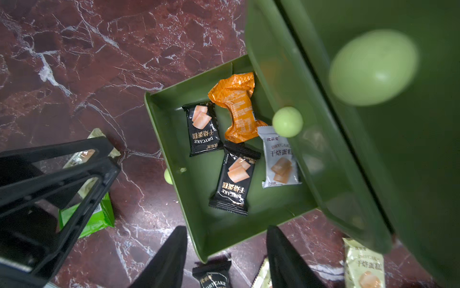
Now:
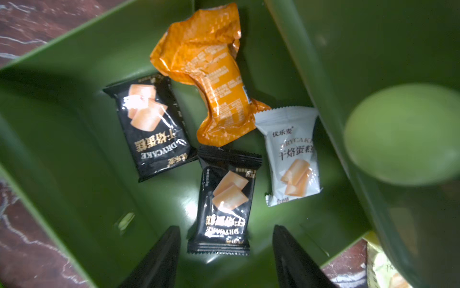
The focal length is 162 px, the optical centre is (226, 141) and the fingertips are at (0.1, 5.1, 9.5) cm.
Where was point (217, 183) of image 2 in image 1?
[232, 163]
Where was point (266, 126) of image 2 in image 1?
[263, 134]
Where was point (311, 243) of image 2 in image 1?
[287, 212]
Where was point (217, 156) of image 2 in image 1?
[234, 148]
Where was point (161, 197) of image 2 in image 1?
[199, 168]
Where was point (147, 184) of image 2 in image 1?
[193, 158]
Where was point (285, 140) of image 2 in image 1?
[274, 143]
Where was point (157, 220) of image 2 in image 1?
[194, 181]
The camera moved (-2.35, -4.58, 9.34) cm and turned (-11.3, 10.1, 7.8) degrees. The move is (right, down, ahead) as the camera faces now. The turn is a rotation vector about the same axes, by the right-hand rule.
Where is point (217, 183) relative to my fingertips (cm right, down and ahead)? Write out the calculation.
Match in image 1: (232, 163)
Lens distortion: small
Without the rotation = (232, 163) rotated by (11.3, -10.1, -7.8) degrees = (204, 132)
Parallax in y = 132 - 183 = -51 px
Pixels from centre = 132 - 141 = -9 px
Depth = (focal length · move down - pixels from centre · move ahead) / parallax = (162 · (-4.58) - (-9) · 9.34) / (-51) = (-741.96 - (-84.06)) / (-51) = -657.9 / (-51) = 12.9 cm
Right of the camera ≈ -0.7 cm
Down from the camera ≈ 3.1 cm
Offset = (right, down, depth) - fingertips = (-0.7, 3.1, 12.9) - (0.1, 5.1, 9.5) = (-0.8, -2.0, 3.4) cm
If I closed now, would that point be between the fingertips? no
